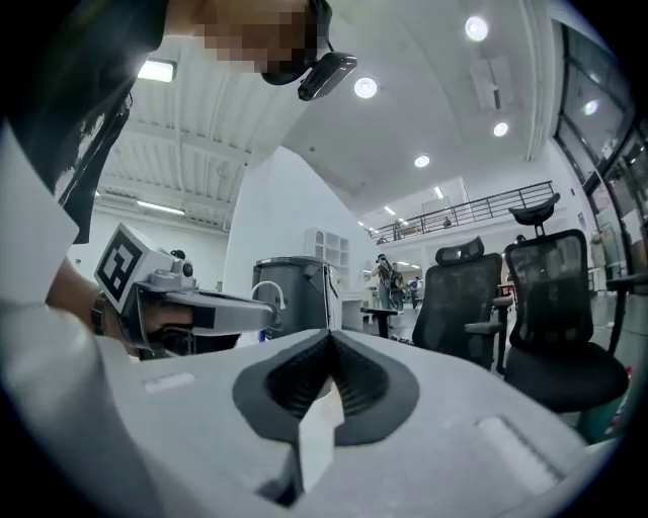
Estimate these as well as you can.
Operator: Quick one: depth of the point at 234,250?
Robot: around 1.25 metres
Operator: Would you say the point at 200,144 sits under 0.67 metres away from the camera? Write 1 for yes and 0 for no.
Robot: 0
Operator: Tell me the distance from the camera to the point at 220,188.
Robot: around 2.58 metres
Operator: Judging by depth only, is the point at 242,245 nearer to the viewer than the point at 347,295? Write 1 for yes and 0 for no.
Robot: 1
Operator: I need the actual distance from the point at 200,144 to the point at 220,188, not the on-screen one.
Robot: around 1.28 metres
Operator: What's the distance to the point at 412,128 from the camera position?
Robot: around 3.63 metres
